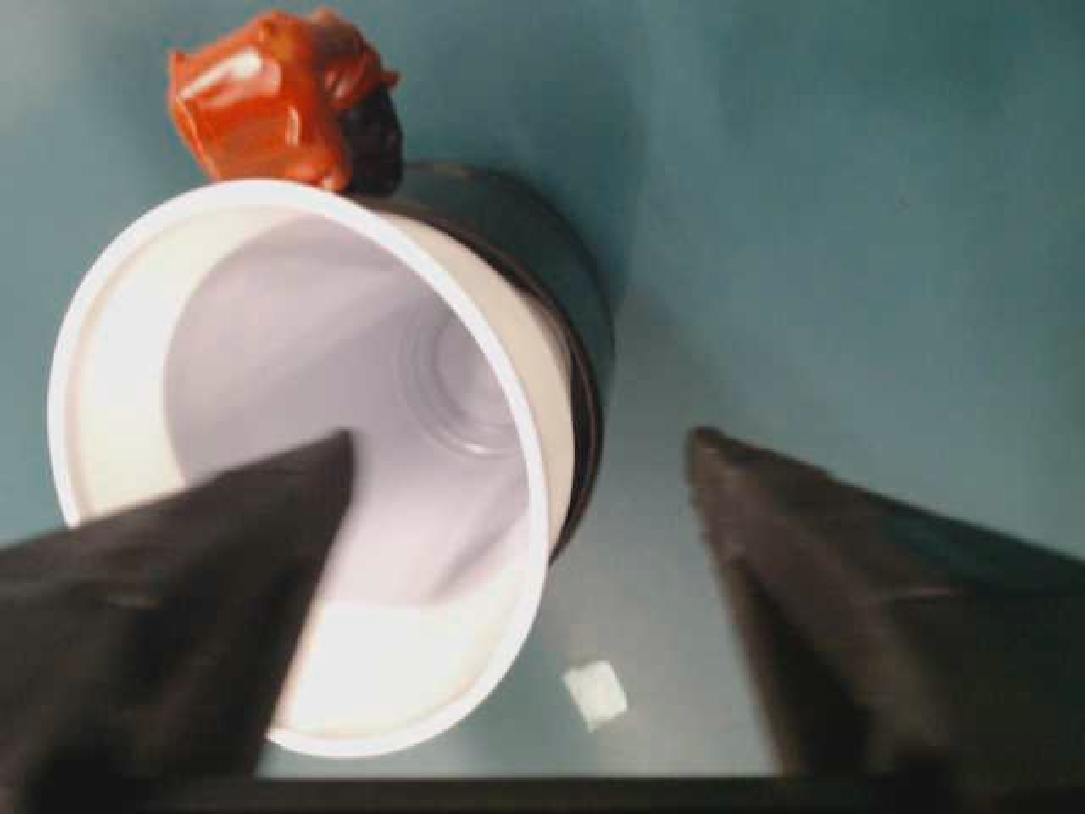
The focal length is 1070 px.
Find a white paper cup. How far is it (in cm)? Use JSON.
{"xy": [258, 317], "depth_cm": 17.6}
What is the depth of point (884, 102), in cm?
20.4
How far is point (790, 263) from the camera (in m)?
0.22
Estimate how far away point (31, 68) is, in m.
0.22
